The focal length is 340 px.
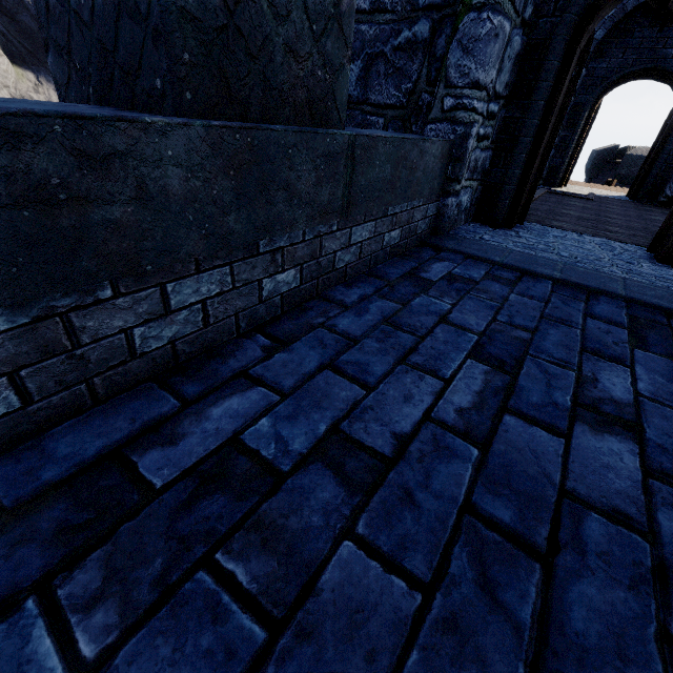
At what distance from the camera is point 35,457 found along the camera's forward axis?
119 cm

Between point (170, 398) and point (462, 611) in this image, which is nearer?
point (462, 611)

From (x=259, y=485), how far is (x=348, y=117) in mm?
4563

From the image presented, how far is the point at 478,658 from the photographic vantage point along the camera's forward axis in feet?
2.77

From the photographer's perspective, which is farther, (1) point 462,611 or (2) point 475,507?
(2) point 475,507

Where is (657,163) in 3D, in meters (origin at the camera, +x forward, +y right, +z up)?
(8.56, 8.17, 4.40)

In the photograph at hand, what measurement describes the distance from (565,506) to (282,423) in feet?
3.67

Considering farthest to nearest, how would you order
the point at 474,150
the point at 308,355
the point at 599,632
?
1. the point at 474,150
2. the point at 308,355
3. the point at 599,632

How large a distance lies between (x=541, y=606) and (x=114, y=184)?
1.89 m

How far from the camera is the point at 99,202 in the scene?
1.15 m

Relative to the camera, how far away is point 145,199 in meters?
1.26

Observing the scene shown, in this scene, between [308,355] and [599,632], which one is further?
[308,355]

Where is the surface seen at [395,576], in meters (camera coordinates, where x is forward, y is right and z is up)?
(1.00, 0.18, -0.71)

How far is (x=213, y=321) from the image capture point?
1.78m

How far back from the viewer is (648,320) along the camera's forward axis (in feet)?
8.97

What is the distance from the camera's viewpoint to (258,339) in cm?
197

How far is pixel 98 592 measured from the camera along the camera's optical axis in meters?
0.90

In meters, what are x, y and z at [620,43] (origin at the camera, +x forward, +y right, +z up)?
(8.20, 6.93, 7.14)

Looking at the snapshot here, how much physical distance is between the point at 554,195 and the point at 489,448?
936 cm

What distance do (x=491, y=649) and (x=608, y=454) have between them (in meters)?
1.04

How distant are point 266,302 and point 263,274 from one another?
0.19 meters

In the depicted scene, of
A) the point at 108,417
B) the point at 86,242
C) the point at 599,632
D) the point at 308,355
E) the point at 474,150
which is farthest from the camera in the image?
the point at 474,150

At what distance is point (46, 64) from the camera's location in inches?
2349
